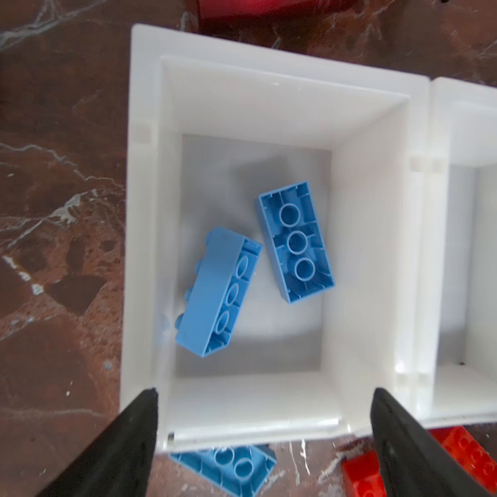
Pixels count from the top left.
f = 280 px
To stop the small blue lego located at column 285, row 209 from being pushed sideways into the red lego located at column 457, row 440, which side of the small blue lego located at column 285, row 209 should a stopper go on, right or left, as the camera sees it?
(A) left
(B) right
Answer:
(B)
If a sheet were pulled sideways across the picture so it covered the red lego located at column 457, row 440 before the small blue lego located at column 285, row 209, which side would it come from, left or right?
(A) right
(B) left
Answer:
(A)
